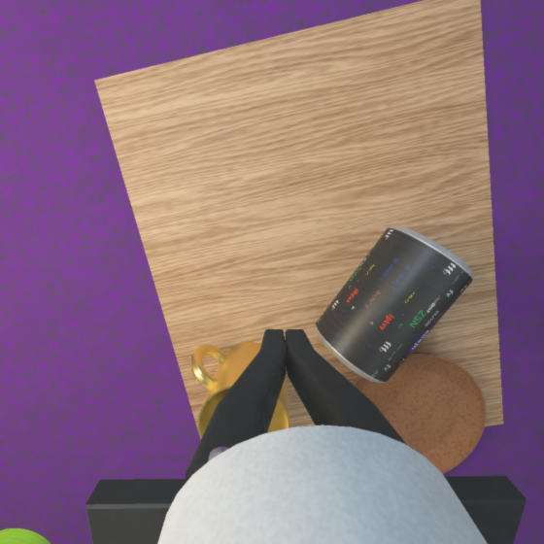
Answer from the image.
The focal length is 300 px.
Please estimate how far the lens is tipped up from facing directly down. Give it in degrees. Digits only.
12
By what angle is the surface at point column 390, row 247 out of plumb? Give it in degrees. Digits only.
23
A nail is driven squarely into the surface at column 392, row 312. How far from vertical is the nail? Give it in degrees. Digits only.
17
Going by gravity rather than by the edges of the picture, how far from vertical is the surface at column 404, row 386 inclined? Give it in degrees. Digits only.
90
